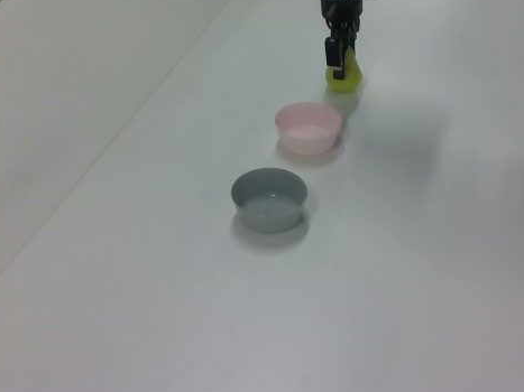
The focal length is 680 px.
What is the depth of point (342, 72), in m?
1.29
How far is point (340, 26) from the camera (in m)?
1.23
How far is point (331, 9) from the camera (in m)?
1.22
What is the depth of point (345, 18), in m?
1.22
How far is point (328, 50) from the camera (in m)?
1.24
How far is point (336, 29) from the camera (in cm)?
123.9
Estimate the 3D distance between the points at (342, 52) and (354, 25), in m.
0.06
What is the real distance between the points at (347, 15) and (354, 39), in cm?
11.8
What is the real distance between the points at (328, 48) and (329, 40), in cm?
1.6
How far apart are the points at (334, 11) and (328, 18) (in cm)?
2.3
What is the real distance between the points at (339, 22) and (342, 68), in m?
0.10
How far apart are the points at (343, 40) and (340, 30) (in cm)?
3.0
